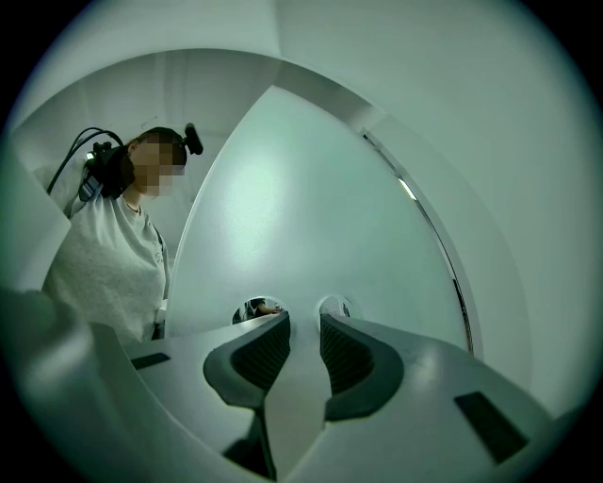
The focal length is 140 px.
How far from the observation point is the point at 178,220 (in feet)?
8.68

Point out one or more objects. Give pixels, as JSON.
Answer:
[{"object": "door", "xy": [312, 217]}]

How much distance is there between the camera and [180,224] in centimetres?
277.3

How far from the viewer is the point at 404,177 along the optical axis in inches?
25.78

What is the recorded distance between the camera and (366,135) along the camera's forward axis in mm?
924

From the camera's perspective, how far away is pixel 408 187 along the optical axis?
2.091 feet

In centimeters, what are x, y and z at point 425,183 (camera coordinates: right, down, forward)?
(60.3, -29.1, 54.2)

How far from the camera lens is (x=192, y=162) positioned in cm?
180.5

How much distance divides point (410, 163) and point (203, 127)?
2462 millimetres

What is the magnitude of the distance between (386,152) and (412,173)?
0.872ft

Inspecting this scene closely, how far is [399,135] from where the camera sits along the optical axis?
0.65 meters

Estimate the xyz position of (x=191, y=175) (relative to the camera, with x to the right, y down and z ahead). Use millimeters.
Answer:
(-1951, -1174, 1998)

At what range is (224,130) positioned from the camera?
1588 mm

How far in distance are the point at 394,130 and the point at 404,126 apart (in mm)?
80
